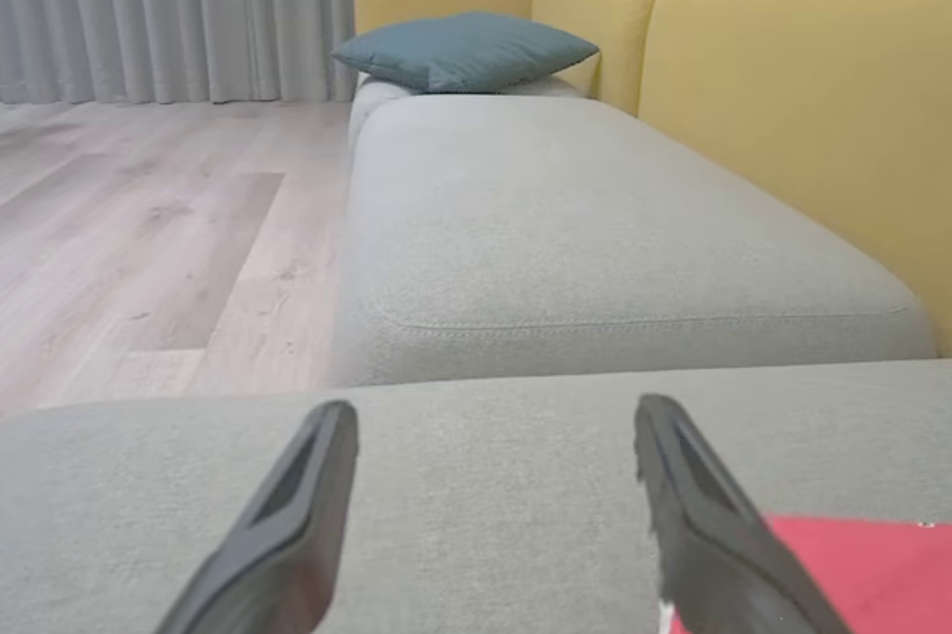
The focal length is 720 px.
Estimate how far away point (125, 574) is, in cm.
29.2
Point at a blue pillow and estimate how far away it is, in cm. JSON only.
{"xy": [474, 52], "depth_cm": 160.6}
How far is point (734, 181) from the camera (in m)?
0.986
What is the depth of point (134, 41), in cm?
328.9
